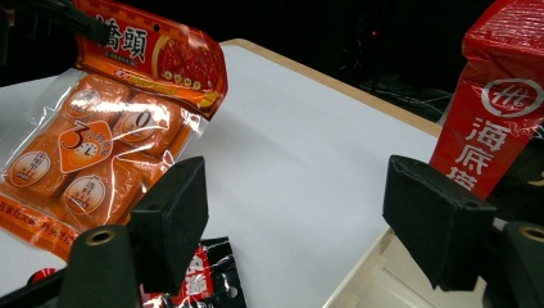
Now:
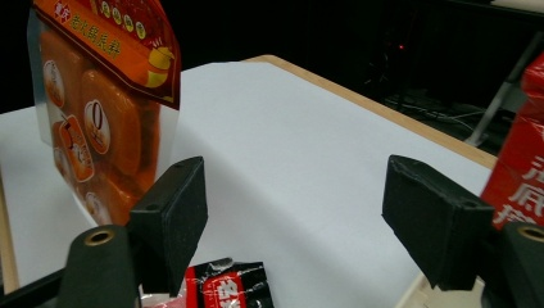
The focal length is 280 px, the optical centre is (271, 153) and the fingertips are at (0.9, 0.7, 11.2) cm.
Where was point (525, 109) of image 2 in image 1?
[466, 73]
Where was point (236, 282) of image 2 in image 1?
[202, 258]
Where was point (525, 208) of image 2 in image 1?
[468, 168]
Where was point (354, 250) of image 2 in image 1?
[320, 223]
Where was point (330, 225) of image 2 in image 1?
[297, 200]
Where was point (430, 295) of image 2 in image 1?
[388, 257]
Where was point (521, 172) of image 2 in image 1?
[464, 134]
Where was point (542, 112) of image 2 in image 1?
[480, 74]
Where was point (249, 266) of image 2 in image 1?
[215, 241]
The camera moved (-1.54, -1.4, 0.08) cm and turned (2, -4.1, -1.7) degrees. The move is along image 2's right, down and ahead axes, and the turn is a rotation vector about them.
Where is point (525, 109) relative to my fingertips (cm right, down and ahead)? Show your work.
Same point in image 1: (466, 73)
Lens distortion: small
Corrected for the turn = (466, 73) rotated by (-2, 4.1, 1.7) degrees = (498, 86)
Shift in x = 498 - 525 = -27 px
Pixels from centre = 498 - 271 = 227 px
Depth = (focal length * move right - pixels from centre * move ahead) / shift = (280 * (-1.54) - 227 * 0.08) / (-27) = (-431.2 - 18.16) / (-27) = -449.36 / (-27) = 16.6 cm
Right of the camera = (x - centre x) * depth / focal length = (525 - 271) * 16.6 / 280 = 15.1 cm
Down from the camera = (y - centre y) * depth / focal length = (109 - 153) * 16.6 / 280 = -2.6 cm
Offset = (right, down, depth) - fingertips = (15.1, -2.6, 16.6) - (0.9, 0.7, 11.2) = (14.2, -3.3, 5.4) cm
Between the fingers? no
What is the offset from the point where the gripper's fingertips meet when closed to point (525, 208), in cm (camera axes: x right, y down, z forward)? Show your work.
Same point in image 1: (468, 168)
Lens distortion: small
Corrected for the turn = (468, 168) rotated by (-2, 4.1, 1.7) degrees = (500, 185)
Shift in x = 500 - 525 = -25 px
Pixels from centre = 500 - 271 = 229 px
Depth = (focal length * move right - pixels from centre * move ahead) / shift = (280 * (-1.54) - 229 * 0.08) / (-25) = (-431.2 - 18.32) / (-25) = -449.52 / (-25) = 18.0 cm
Right of the camera ≈ 16.5 cm
Down from the camera ≈ 3.6 cm
Offset = (right, down, depth) - fingertips = (16.5, 3.6, 18.0) - (0.9, 0.7, 11.2) = (15.6, 2.9, 6.8) cm
Between the fingers? no
